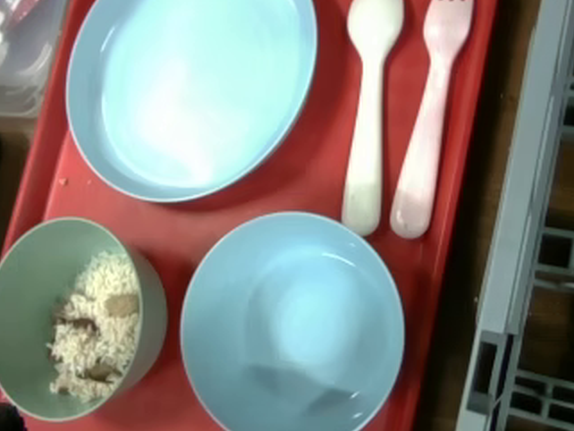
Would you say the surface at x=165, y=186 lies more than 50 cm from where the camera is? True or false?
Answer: False
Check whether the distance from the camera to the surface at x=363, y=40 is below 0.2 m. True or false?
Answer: False
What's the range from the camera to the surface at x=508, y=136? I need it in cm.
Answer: 31.2 cm
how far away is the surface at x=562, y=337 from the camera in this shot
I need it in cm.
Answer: 28.4 cm
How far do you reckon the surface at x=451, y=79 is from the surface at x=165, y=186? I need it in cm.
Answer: 19.0 cm
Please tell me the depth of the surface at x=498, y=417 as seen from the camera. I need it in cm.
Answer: 23.3 cm
